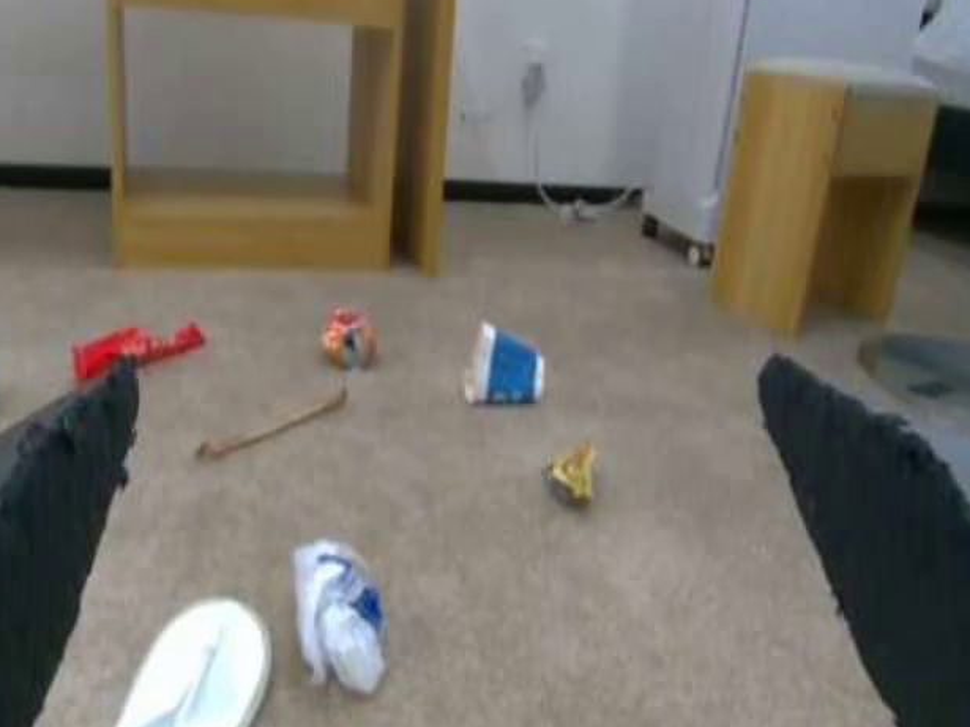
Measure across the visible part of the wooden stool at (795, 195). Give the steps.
Real size ≈ 41.1 cm
Endpoints: (729, 184), (912, 217)
Size in the image = sqrt((912 - 729)^2 + (217 - 184)^2) = 186 px
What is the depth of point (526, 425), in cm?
113.6
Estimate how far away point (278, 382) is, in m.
1.175
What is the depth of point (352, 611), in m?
0.665
